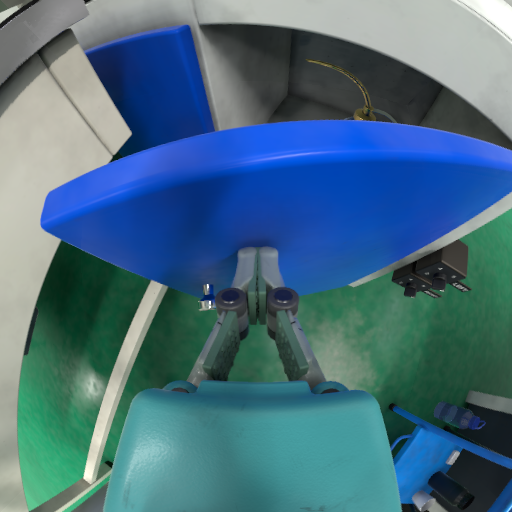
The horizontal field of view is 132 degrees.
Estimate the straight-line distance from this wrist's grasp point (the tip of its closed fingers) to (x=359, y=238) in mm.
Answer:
91

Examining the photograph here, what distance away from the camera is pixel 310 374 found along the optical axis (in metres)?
0.072

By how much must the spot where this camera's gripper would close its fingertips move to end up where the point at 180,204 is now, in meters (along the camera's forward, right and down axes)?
(-0.056, -0.030, -0.031)

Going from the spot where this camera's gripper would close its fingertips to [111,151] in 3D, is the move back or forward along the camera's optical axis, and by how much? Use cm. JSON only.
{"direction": "forward", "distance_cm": 6.2}

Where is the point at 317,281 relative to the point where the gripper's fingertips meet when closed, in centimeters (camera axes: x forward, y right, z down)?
(24.2, 10.6, 3.3)

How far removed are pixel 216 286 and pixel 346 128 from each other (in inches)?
8.64

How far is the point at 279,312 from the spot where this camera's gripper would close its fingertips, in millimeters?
46

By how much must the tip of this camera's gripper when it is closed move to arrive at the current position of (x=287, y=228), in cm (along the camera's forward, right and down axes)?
(-1.3, 1.6, -2.7)

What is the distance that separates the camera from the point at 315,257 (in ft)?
0.660

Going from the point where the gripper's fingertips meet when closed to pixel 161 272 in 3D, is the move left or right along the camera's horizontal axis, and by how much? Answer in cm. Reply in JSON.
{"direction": "left", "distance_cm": 7.5}

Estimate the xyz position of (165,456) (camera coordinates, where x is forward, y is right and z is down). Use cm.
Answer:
(3.3, -2.1, 4.6)

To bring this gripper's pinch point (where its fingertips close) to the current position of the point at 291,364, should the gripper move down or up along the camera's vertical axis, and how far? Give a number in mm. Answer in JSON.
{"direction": "down", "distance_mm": 29}

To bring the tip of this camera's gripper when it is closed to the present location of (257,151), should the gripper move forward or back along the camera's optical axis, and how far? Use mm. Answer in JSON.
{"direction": "back", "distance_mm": 69}

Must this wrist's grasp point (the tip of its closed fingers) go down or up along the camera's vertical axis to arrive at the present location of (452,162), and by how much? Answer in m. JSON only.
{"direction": "up", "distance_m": 0.056}

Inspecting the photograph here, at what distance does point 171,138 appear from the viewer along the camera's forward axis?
31.1 cm

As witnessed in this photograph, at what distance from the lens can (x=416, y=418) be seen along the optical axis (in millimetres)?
461

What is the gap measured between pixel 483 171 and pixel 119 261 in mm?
234

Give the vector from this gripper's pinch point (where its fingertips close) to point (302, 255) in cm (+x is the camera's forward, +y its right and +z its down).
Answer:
(5.0, 3.8, -1.2)

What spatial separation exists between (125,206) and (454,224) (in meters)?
0.292

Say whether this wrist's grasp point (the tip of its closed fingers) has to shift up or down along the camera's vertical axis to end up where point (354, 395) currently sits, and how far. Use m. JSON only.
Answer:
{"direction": "down", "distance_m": 0.025}
